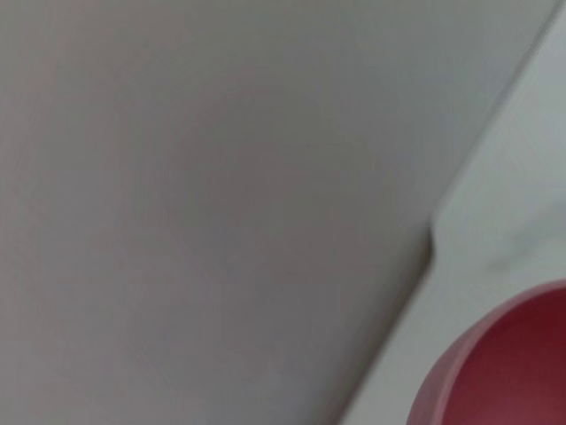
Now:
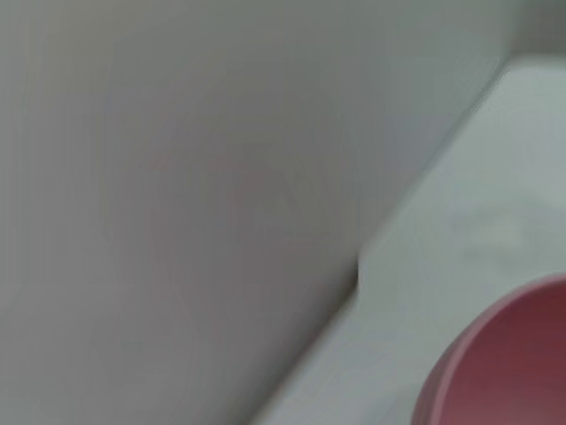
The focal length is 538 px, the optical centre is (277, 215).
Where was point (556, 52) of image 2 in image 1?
out of view
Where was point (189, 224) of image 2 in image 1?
[240, 190]
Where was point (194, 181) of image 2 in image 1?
[239, 146]
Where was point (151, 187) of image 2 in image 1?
[195, 158]
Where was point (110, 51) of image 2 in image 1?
[134, 29]
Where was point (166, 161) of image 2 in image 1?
[207, 130]
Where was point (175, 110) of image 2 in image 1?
[209, 78]
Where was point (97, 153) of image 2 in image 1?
[137, 132]
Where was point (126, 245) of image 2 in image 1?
[179, 217]
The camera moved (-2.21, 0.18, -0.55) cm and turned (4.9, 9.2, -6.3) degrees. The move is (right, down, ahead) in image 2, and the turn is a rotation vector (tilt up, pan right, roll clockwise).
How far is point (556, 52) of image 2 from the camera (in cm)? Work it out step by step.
Same point in image 1: out of view, so can't triangulate
Depth ≈ 69.0 cm
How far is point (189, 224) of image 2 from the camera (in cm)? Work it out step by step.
Same point in image 1: (240, 190)
Lens distortion: small
Corrected for the turn = (240, 190) rotated by (-4.9, -9.2, 6.3) degrees = (152, 227)
Shift in x = 152 - 189 = -37 px
Pixels from centre = 152 - 277 = -125 px
Depth = (focal length × move right - pixels from centre × move ahead) / shift = (538 × (-2.21) - (-125) × (-0.55)) / (-37) = (-1188.98 - 68.75) / (-37) = -1257.73 / (-37) = 34.0 cm
